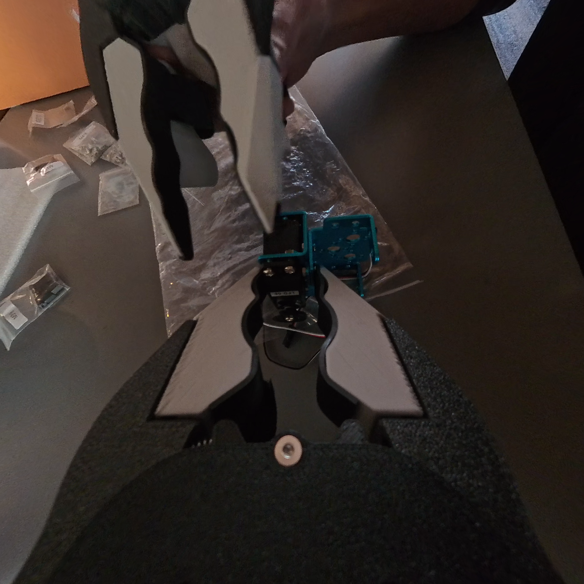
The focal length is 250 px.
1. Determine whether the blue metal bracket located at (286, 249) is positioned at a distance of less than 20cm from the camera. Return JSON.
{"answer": true}
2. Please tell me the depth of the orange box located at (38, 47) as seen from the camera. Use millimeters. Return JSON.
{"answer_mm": 275}
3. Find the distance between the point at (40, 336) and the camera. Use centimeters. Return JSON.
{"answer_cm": 18.8}
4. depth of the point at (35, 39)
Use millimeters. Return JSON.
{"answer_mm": 269}
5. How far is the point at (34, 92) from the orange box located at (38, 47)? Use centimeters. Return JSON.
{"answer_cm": 5.9}
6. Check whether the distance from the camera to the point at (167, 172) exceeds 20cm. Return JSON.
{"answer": false}
